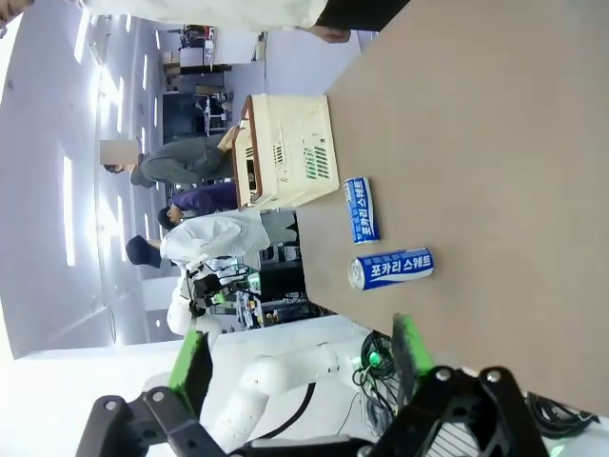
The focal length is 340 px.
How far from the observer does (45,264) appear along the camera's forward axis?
2.24m

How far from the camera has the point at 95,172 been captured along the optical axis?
3615 mm

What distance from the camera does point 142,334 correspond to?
4.67 meters

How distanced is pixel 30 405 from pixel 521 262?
2.45 metres

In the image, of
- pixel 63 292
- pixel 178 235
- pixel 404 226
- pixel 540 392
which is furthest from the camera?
pixel 63 292

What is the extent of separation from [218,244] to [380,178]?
140.6 centimetres

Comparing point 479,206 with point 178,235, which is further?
point 178,235

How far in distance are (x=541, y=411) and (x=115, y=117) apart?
17.402 ft

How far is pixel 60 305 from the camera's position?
240.8 centimetres

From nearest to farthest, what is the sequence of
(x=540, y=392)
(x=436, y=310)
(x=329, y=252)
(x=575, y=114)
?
(x=575, y=114) → (x=540, y=392) → (x=436, y=310) → (x=329, y=252)

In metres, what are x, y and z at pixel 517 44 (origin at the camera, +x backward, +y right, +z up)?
(-0.298, 0.242, 0.219)

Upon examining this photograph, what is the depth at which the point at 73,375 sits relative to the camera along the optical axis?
5.152ft

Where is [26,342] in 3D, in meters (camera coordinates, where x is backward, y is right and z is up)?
(-1.726, -1.913, -0.729)

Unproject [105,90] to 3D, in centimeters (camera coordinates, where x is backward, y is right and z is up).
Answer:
(-378.4, -266.9, 193.4)

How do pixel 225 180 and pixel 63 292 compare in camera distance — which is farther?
pixel 63 292

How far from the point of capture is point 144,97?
4926 mm

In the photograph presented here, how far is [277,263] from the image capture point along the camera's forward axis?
133.70 inches

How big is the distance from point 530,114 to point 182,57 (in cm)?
593.3

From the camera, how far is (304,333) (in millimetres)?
1952

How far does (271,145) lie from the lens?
77.1cm

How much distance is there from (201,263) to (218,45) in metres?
4.73

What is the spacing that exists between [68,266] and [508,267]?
340.7 cm

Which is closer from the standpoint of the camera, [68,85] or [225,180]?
[225,180]
